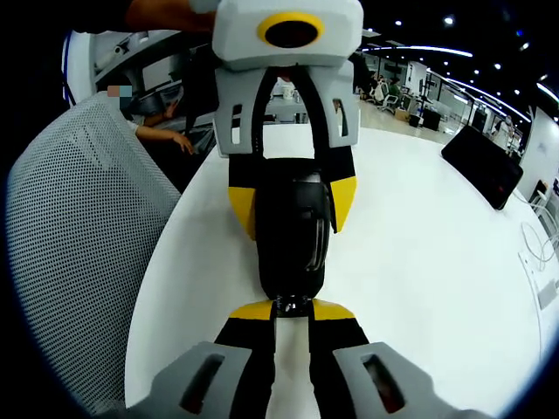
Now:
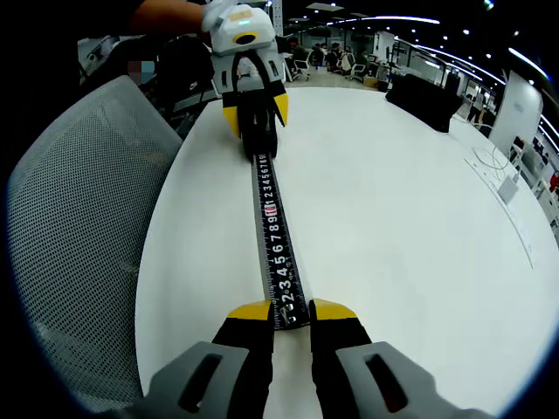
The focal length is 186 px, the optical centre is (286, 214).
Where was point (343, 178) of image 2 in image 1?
[404, 337]
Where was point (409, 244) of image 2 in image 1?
out of view
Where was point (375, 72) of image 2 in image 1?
[407, 104]
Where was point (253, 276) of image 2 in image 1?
out of view
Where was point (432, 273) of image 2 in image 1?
out of view
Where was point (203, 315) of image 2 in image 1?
out of view
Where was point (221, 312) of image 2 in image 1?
out of view
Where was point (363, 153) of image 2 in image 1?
[433, 276]
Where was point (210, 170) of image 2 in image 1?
[206, 286]
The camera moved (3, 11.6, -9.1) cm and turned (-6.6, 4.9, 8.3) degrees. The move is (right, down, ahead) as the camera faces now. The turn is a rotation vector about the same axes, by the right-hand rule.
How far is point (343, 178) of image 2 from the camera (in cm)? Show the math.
Match in image 1: (404, 337)
Lens distortion: too large to triangulate
Estimated depth ≈ 21.1 cm
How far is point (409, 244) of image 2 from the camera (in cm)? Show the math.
Match in image 1: out of view, so can't triangulate
Estimated depth ≈ 15.2 cm
